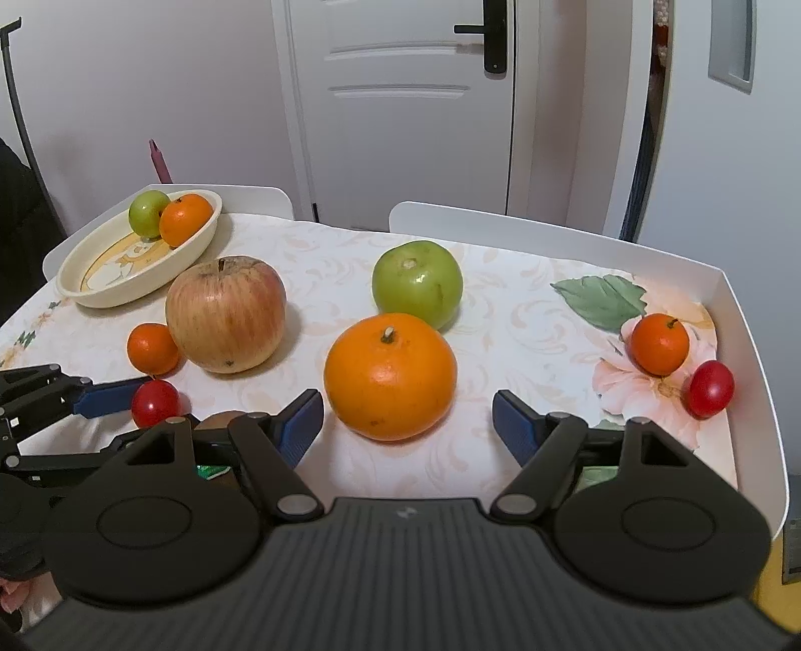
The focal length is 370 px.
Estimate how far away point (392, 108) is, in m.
1.069
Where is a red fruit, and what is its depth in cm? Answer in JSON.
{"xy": [156, 401], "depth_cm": 16.1}
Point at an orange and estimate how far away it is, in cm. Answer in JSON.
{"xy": [390, 369], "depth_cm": 15.0}
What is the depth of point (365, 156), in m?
1.223
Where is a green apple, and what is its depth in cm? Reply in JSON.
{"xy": [418, 276], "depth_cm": 20.1}
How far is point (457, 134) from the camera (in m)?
1.046
